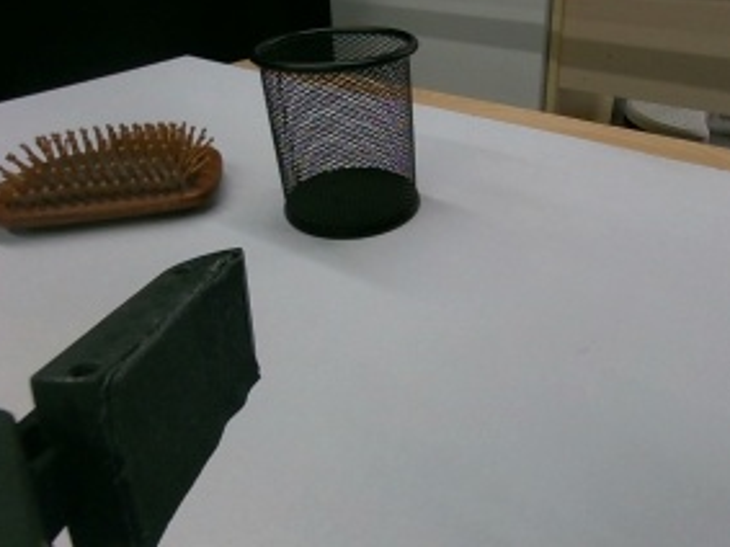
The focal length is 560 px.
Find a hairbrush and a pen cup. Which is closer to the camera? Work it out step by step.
Hairbrush: at (140, 169), depth: about 35.9 cm
Pen cup: at (336, 70), depth: about 27.3 cm
Depths: 27.3 < 35.9
Answer: pen cup
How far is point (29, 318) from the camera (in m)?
0.260
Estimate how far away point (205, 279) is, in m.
0.080
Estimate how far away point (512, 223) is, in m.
0.332
